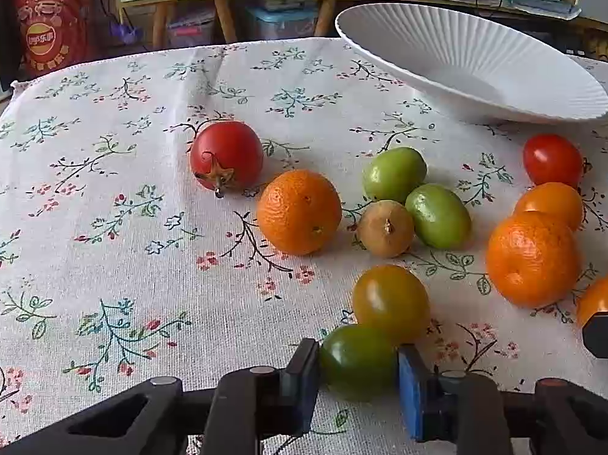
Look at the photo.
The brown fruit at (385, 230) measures 2.5 centimeters across.
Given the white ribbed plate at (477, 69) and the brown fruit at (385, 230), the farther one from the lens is the white ribbed plate.
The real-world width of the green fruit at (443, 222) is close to 2.5 centimeters.
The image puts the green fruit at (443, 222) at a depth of 20.0 centimeters.
